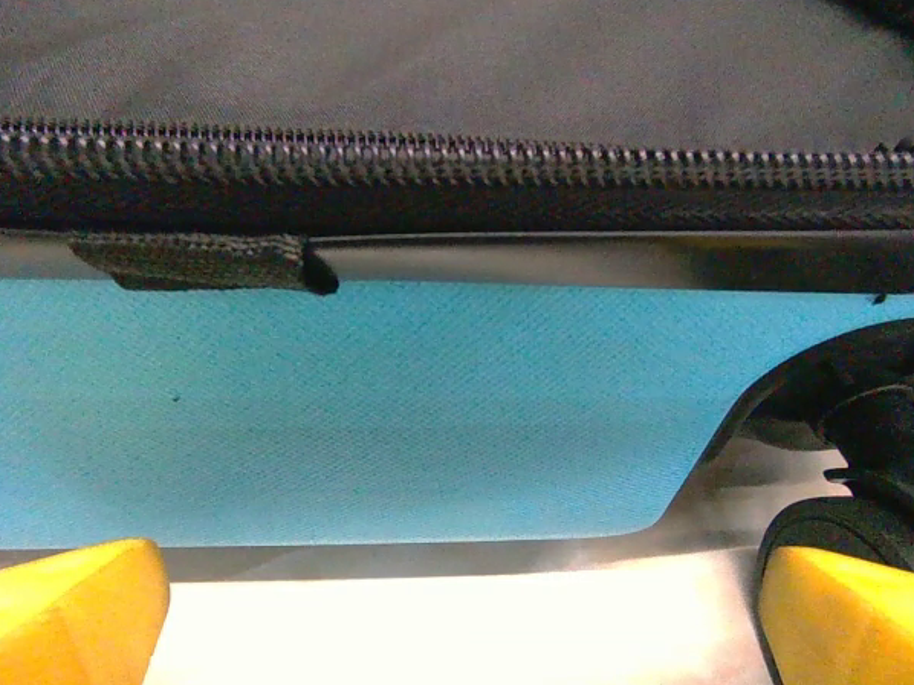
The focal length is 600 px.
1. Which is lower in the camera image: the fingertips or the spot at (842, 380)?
In the camera image, the fingertips appear lower than the spot at (842, 380).
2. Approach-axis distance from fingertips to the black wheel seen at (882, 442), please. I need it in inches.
About 1.4 in along the axis.
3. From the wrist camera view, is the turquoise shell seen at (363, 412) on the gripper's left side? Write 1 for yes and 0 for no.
1
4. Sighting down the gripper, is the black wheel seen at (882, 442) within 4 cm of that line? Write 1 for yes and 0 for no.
0
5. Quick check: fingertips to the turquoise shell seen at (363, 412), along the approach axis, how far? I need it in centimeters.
Estimated 1.3 cm.
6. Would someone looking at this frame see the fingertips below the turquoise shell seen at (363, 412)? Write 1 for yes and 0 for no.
1.
